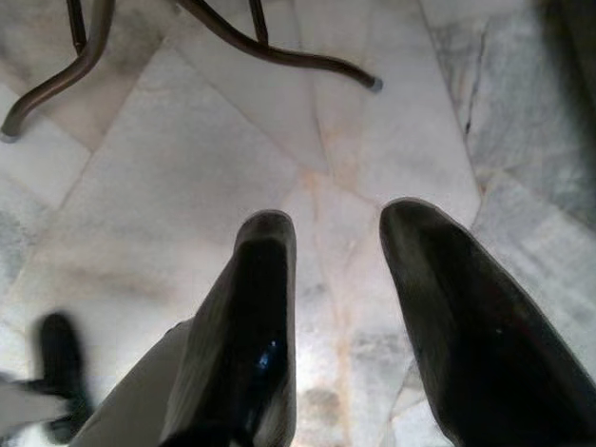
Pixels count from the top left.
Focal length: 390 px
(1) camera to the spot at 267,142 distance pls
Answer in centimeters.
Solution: About 66.5cm
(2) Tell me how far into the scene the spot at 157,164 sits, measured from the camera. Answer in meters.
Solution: About 0.647m
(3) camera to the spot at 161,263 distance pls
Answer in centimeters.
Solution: About 63.0cm
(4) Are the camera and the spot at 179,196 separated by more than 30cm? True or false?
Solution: True
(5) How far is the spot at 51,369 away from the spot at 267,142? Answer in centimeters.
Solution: About 48.3cm
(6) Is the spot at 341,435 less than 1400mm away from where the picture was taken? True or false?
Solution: True
